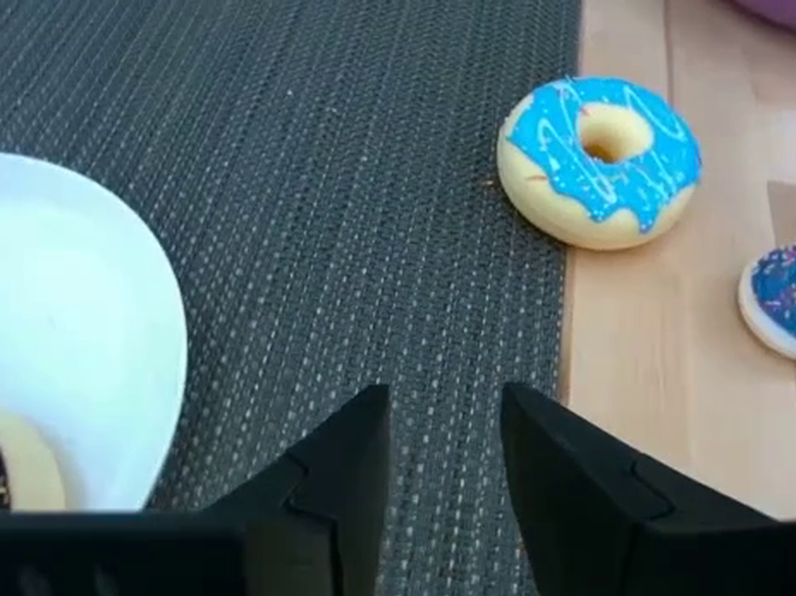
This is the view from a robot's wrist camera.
If this photo were rotated a quarter turn clockwise, which part would the cream donut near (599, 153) end up in, bottom or top?
(1) bottom
(2) top
-> (1) bottom
Which half of the frame is the better place to drop a tool that must not touch the cream donut, right or left?
(1) left
(2) right
-> (1) left
